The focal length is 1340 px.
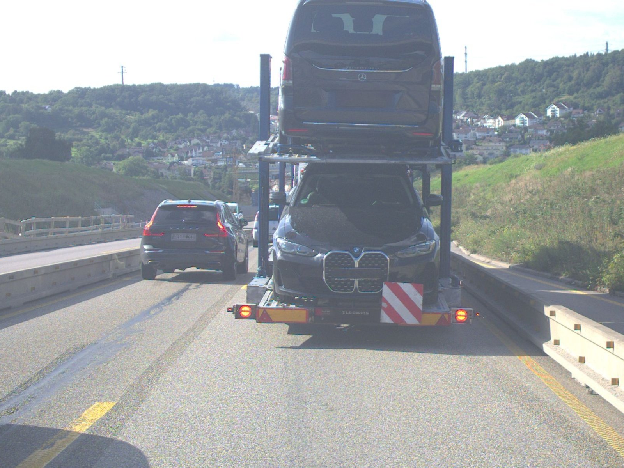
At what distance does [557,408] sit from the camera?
33.0 ft

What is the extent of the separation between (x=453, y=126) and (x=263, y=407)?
8389 millimetres

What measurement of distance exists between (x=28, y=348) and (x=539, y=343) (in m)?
5.57

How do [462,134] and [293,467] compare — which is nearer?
[293,467]

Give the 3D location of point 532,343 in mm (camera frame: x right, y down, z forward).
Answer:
(2420, 1194, 14671)

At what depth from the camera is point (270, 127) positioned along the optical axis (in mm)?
17336

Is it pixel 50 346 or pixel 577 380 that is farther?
pixel 50 346

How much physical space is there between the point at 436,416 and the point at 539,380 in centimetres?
232

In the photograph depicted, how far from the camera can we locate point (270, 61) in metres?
17.3

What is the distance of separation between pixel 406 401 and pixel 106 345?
493cm

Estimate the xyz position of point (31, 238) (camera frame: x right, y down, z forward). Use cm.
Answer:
(-998, 17, 4772)

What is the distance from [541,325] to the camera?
15.2 meters

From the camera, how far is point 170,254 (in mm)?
25941

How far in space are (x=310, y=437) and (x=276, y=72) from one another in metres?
9.23

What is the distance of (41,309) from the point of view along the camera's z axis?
19230mm

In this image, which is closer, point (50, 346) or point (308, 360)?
point (308, 360)

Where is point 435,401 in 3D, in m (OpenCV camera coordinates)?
(0.97, 1.31, 10.50)

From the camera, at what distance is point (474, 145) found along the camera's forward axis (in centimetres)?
1516

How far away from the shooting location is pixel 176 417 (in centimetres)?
960

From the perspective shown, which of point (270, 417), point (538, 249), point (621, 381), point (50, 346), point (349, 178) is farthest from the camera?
point (538, 249)

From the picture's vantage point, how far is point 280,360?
43.4ft

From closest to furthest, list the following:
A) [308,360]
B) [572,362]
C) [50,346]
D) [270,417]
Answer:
[270,417], [572,362], [308,360], [50,346]

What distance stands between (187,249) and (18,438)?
1726 centimetres
